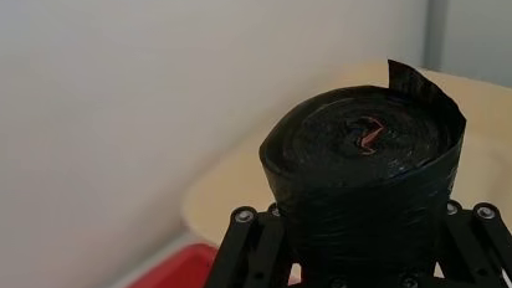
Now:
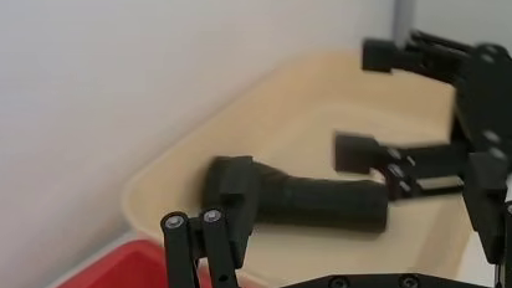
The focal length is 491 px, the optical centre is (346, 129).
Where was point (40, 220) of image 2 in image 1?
[105, 224]
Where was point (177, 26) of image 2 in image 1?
[225, 44]
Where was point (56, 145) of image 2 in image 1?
[120, 156]
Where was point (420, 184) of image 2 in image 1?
moved
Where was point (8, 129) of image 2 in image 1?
[80, 142]
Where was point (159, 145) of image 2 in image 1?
[208, 155]
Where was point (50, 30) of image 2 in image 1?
[117, 52]
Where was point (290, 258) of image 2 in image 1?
hidden
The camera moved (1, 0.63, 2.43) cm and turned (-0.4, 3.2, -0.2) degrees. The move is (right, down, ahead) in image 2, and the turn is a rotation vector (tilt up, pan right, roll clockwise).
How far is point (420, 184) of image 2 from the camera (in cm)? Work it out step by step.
Same point in image 1: it moved, so can't triangulate
Depth ≈ 19.1 cm
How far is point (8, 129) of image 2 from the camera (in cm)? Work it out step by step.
Same point in image 1: (80, 142)
Lens distortion: too large to triangulate
Depth ≈ 32.5 cm
